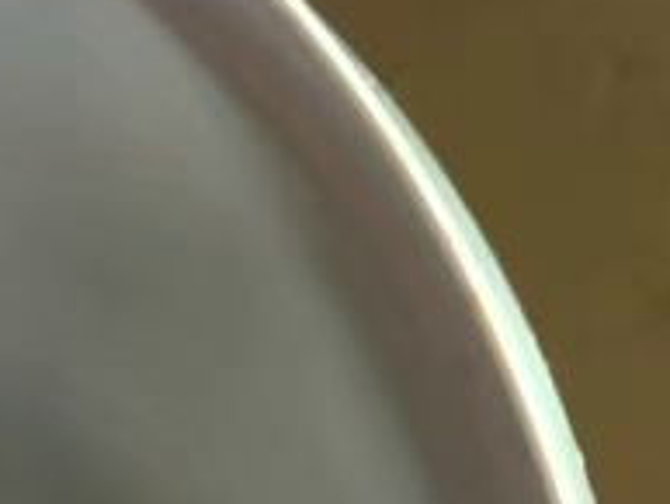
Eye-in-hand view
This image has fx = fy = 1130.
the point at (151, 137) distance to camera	13 cm
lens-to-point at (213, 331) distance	13 cm
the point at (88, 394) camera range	13 cm
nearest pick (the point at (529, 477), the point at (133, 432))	the point at (529, 477)
